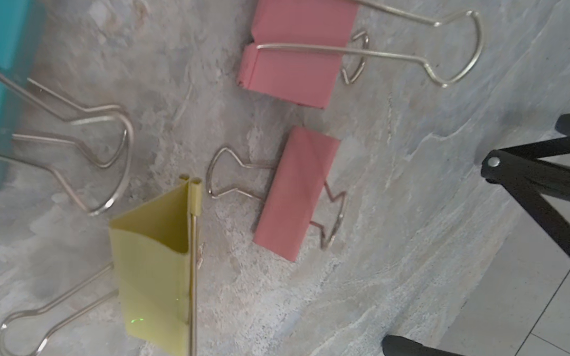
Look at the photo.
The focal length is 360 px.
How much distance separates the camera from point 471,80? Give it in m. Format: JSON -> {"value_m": 0.263}
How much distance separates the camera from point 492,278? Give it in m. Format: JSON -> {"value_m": 0.445}
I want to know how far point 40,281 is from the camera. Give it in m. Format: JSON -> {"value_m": 0.100}
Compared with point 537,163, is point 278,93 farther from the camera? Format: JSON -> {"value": false}
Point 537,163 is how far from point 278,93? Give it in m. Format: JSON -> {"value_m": 0.217}
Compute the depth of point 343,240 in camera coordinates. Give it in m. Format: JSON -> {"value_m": 0.221}
